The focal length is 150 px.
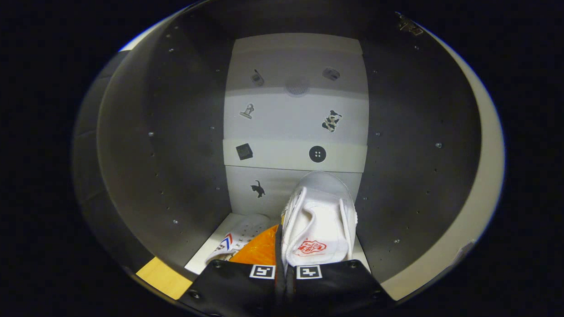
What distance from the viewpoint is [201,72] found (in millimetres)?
222

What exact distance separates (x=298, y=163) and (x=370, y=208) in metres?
0.193

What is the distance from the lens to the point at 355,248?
0.237m

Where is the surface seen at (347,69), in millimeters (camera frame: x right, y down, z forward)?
(148, -244, 266)

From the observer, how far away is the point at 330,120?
30.2 centimetres

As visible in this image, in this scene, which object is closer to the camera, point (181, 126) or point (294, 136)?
point (181, 126)

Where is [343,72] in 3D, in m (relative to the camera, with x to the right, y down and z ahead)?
(0.137, -0.231, 0.270)

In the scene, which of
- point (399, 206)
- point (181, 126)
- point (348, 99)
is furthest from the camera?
point (348, 99)

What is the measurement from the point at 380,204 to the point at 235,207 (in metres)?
0.364

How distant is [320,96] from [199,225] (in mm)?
406

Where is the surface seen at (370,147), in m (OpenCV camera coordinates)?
(0.188, -0.030, 0.276)

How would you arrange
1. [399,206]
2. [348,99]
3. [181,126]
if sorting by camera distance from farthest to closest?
[348,99], [181,126], [399,206]

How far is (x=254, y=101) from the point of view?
0.322 m

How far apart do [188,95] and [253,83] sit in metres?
0.164

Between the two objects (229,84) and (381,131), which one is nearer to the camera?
(381,131)

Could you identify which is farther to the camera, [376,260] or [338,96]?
[338,96]

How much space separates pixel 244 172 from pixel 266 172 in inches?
2.20

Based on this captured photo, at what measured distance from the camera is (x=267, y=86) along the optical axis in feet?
1.017

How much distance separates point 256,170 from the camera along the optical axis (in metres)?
0.354

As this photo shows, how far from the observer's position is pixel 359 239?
0.851 feet

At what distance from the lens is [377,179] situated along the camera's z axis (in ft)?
0.784

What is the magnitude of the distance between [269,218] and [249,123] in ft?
0.923

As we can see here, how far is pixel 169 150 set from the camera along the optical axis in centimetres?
18.5
